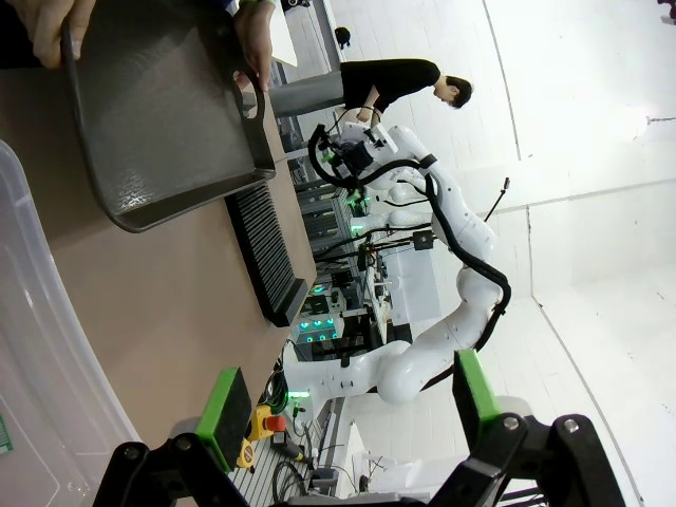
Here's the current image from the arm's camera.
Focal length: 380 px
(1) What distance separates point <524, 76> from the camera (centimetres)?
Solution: 357.9 centimetres.
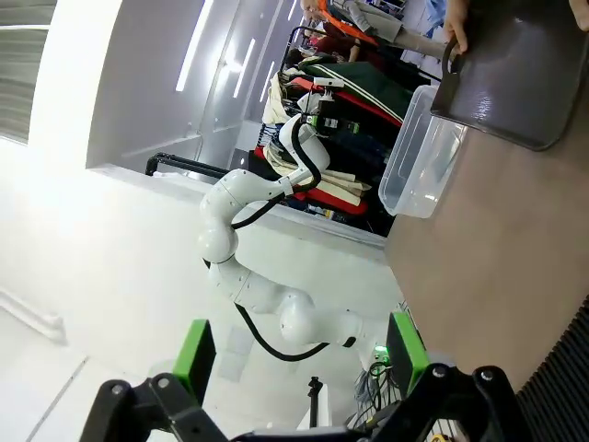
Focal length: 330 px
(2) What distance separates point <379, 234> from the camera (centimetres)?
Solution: 249.2 centimetres.
